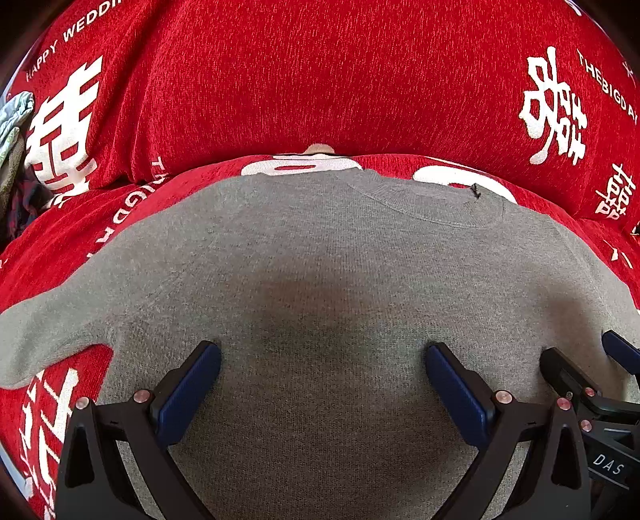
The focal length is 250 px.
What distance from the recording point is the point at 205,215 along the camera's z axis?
177mm

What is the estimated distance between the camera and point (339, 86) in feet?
0.668

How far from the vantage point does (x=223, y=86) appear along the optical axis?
20.3cm

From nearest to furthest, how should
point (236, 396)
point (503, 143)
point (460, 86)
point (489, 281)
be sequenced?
point (236, 396), point (489, 281), point (460, 86), point (503, 143)

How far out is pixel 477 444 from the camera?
0.175 ft

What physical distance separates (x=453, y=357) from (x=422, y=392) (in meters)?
0.021

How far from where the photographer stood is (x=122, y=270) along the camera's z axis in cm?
13.5

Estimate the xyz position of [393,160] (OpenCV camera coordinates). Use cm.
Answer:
(8.4, -13.2, 26.1)

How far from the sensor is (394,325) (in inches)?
4.57

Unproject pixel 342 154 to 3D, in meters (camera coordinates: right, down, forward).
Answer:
(0.025, -0.148, 0.284)

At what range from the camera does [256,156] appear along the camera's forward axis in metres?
0.288

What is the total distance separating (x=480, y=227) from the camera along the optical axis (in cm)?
17.4

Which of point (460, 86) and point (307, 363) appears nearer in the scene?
point (307, 363)

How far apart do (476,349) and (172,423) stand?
13.7 centimetres

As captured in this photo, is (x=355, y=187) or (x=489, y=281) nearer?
(x=489, y=281)

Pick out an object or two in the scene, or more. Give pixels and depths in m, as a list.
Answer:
- grey sweater (340, 260): 0.145 m
- ribbed neckline (432, 200): 0.197 m
- red cover (320, 79): 0.199 m

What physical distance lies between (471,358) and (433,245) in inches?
3.22

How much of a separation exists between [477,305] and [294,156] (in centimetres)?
26.6
